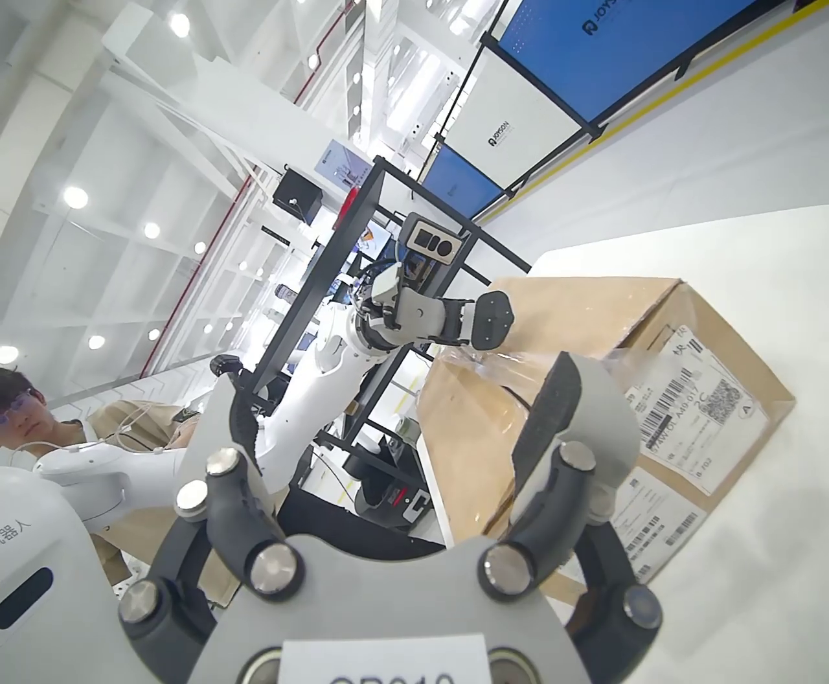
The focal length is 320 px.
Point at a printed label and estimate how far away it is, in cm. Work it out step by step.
Position in the image: (701, 421)
Edges: (656, 459), (728, 371)
Size in pixels = sqrt((728 - 656)**2 + (459 - 371)**2) = 114 px
Actual size ~ 7.9 cm
Distance from the camera = focal length * actual size / size in pixels = 320 * 7.9 / 114 = 22.2 cm
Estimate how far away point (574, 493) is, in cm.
6.5
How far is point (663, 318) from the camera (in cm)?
18.9
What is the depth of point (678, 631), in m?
0.204
